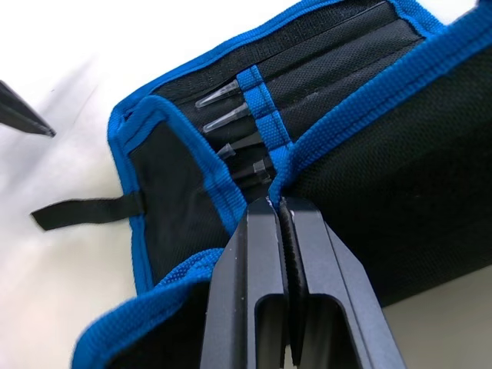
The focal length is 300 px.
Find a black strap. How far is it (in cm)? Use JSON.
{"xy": [96, 211], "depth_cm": 17.6}
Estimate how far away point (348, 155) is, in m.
0.09
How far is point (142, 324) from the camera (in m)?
0.07
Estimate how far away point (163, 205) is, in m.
0.15
